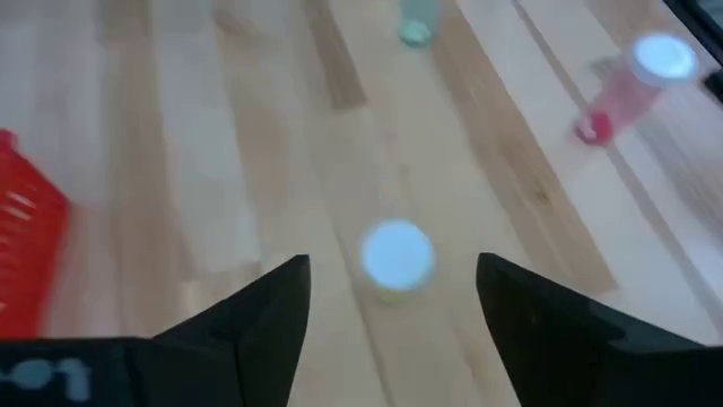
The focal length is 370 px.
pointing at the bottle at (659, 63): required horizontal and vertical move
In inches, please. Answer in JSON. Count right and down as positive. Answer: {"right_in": 4.9, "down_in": -2.4}
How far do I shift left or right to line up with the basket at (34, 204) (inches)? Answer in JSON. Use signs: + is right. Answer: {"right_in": -7.0}
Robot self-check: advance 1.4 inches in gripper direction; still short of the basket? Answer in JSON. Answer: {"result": true}
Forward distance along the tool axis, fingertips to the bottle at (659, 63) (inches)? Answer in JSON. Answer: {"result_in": 3.3}
